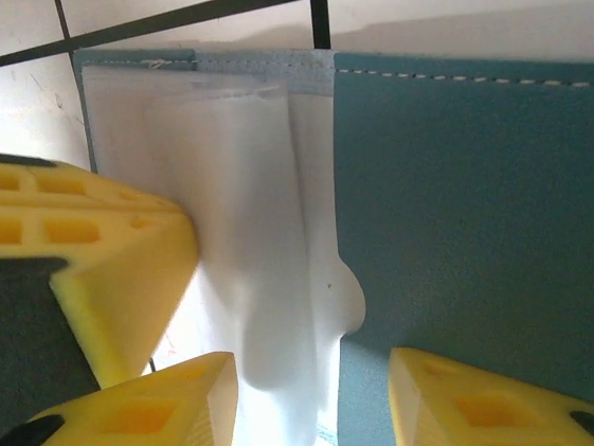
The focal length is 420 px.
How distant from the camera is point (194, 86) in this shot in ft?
0.340

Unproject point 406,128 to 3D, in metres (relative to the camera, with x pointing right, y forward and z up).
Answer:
(0.019, 0.074, 0.017)

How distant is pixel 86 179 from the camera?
103 millimetres

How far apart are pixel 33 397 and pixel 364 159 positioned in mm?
72

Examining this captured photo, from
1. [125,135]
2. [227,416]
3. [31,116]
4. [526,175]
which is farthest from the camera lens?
[31,116]

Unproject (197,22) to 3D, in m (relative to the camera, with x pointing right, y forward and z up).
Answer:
(-0.024, 0.099, 0.048)

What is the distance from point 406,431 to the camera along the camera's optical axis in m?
0.080

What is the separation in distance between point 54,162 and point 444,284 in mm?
97

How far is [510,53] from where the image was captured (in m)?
0.062

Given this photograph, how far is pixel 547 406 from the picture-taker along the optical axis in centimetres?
6.4

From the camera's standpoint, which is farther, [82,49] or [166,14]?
[82,49]

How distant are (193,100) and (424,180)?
0.194 ft

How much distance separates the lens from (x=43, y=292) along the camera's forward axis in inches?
2.61

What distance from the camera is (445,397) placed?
0.068m

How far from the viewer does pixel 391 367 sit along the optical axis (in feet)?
0.296

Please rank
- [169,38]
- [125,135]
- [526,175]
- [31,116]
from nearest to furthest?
1. [526,175]
2. [169,38]
3. [125,135]
4. [31,116]

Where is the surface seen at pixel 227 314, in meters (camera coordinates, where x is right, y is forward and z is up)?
(-0.019, 0.112, -0.024)

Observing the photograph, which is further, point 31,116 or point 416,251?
point 31,116

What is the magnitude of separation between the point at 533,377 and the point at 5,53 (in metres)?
0.208

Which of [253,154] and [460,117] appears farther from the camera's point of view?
[253,154]

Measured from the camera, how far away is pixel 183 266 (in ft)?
0.328

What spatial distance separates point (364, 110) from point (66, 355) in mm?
69

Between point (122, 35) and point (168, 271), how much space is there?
0.235ft
